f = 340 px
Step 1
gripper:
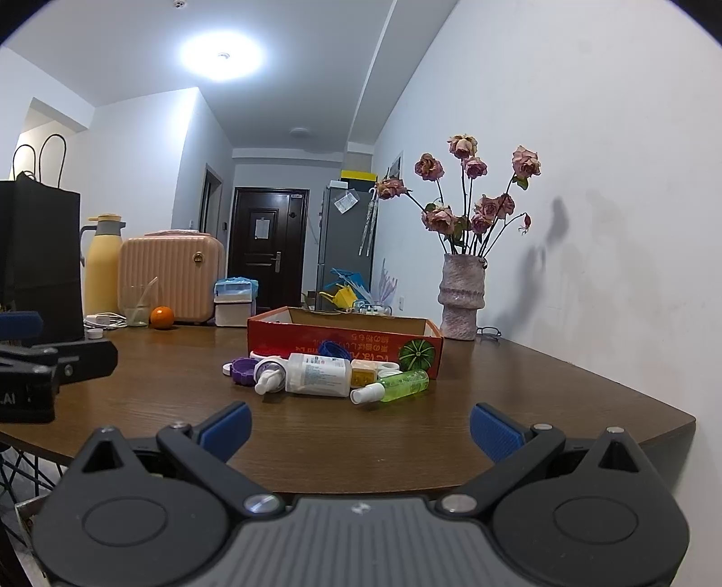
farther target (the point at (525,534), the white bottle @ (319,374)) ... The white bottle @ (319,374)
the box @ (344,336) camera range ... 20.9 inches
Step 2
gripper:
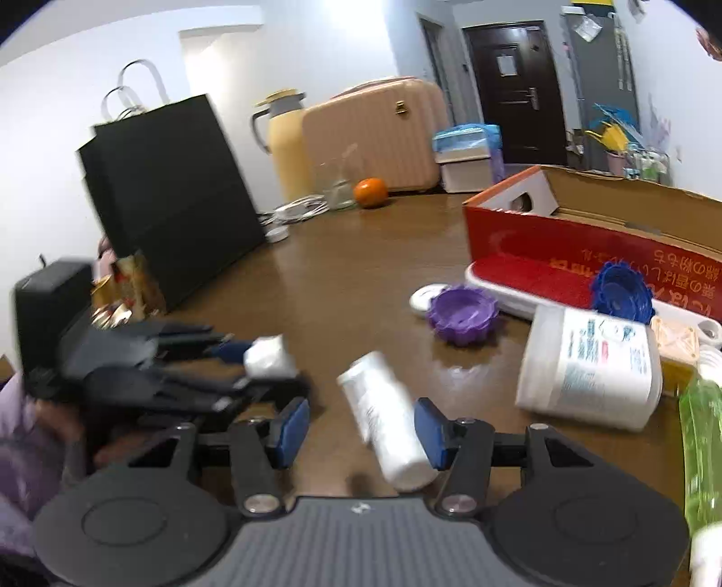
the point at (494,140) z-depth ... 20.4 inches
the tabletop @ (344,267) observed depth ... 16.2 inches
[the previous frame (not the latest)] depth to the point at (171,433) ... 3.1 inches
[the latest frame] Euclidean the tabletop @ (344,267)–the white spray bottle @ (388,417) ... 11.7 inches
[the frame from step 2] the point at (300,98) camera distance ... 27.0 inches
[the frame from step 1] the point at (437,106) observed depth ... 64.8 inches
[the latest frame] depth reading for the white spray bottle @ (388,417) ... 5.5 inches
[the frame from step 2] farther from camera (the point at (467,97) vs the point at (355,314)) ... The point at (467,97)
